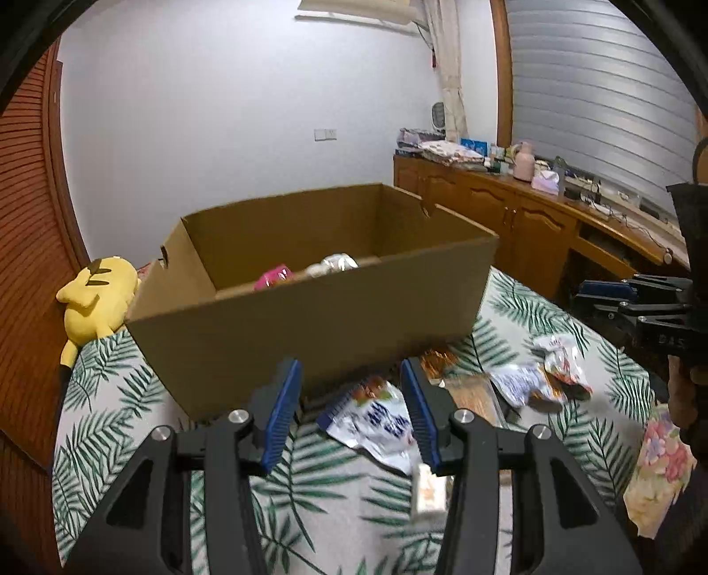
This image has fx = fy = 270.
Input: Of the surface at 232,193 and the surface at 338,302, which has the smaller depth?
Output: For the surface at 232,193 versus the surface at 338,302, closer to the camera is the surface at 338,302.
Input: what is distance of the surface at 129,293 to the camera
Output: From where the picture was taken, the surface at 129,293 is about 0.72 meters away.
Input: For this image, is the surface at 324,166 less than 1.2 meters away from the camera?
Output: No
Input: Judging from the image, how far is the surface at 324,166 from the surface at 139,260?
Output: Measured in 3D, the distance from the surface at 324,166 to the surface at 139,260 is 1.57 meters.
